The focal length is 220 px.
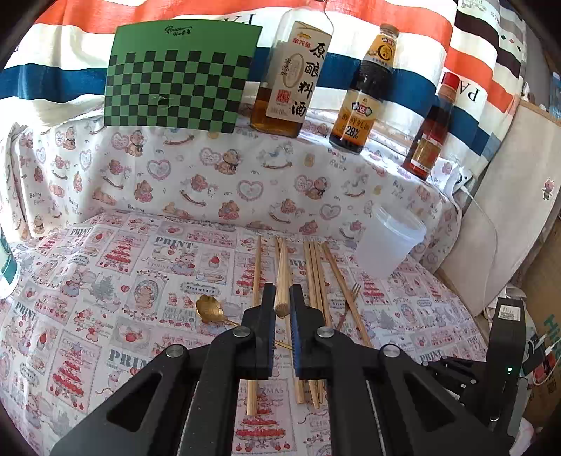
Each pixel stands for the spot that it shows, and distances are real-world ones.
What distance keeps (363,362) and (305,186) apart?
0.852ft

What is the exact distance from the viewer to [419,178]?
14.25 inches

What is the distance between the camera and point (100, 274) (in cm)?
18.2

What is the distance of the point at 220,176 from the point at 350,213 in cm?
21.0

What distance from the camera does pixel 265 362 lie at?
0.221 feet

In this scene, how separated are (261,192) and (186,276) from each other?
0.492ft

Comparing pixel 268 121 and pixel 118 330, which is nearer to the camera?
pixel 118 330

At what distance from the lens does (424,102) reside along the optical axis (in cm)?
23.0

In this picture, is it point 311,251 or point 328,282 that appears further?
point 311,251

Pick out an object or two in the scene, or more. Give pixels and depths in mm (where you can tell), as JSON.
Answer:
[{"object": "white panel", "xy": [519, 225]}, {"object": "green checkered box", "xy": [179, 77], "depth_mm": 163}]

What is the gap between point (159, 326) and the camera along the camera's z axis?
6.61 inches

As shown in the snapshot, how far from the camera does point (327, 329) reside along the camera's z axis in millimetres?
81

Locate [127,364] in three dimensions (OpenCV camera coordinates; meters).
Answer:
(-0.131, 0.112, 0.126)

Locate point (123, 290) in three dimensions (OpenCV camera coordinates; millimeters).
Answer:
(-167, 60, 180)

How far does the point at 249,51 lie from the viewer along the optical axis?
0.157 metres

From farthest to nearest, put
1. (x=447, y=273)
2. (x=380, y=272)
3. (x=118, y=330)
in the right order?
(x=447, y=273), (x=380, y=272), (x=118, y=330)

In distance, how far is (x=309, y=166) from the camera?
282 millimetres

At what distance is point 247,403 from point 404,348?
8.03 inches
